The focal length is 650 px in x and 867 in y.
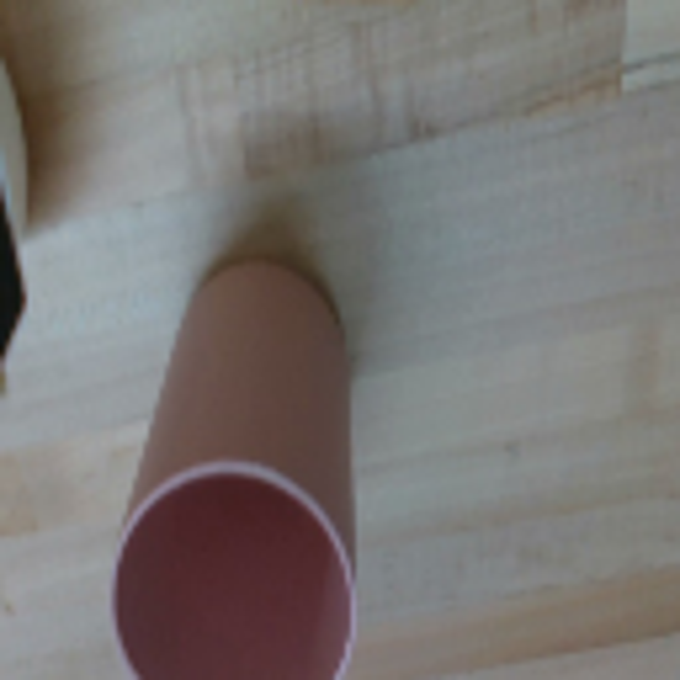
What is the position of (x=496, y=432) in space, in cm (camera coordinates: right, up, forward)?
(6.9, -3.2, 29.2)

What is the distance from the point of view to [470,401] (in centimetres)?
28.6

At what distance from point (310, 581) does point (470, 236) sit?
116 mm

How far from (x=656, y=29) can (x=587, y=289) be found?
7.5 cm

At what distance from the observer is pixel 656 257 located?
10.29 inches

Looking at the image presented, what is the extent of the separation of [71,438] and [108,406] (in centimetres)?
2.2

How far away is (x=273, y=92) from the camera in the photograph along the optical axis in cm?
24.0

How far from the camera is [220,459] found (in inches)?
7.06

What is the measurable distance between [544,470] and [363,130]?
0.144 m

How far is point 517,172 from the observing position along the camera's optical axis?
0.250 m

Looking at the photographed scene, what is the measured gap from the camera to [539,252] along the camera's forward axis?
0.855ft

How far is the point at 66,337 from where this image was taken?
10.87 inches

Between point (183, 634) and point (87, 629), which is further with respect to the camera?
point (87, 629)

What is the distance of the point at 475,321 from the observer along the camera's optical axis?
27.2 cm

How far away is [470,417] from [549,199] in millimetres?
79

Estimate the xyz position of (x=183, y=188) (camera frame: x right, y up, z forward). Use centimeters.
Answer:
(-6.0, 4.3, 25.1)

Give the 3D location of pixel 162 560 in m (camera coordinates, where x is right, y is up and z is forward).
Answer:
(-0.064, -0.059, 0.235)

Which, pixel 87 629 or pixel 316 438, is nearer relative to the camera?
pixel 316 438

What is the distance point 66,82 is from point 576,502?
9.91 inches

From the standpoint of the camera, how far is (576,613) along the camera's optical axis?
1.087 ft

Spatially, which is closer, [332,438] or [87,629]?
[332,438]
